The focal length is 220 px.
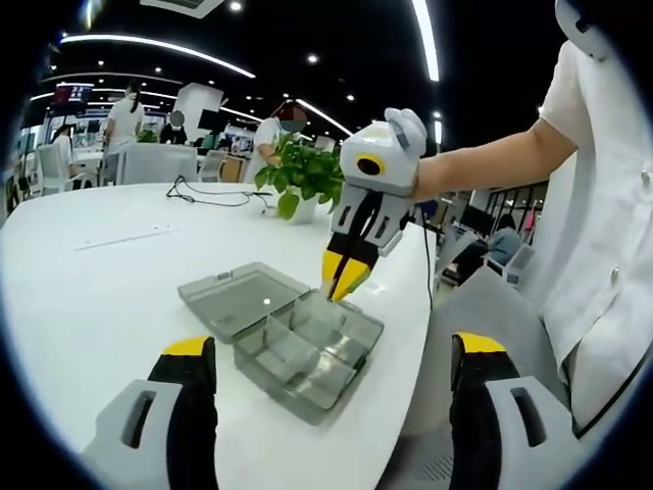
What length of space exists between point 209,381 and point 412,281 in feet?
1.87

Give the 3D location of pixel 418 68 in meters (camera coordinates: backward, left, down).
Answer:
(-2.272, -1.343, -2.681)

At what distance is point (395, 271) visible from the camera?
60.0 centimetres

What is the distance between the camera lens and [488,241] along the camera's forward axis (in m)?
2.14

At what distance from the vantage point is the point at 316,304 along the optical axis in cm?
30.5

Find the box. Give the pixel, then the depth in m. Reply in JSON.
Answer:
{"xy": [267, 359], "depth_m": 0.214}

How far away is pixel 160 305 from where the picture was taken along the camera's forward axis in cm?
21.6

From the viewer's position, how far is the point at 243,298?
270 mm

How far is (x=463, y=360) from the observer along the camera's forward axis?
72 millimetres

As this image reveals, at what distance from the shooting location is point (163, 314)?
0.675 feet

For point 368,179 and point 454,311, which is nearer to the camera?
point 368,179

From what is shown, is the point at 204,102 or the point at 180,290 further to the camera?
the point at 204,102

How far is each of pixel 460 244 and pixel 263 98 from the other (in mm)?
5504

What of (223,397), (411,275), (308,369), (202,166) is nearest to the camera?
(223,397)

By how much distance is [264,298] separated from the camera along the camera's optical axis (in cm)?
28.4

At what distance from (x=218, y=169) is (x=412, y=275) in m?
2.91

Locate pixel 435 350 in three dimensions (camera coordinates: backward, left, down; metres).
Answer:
(-0.292, -0.171, 0.175)

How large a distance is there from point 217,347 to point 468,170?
39.9 cm
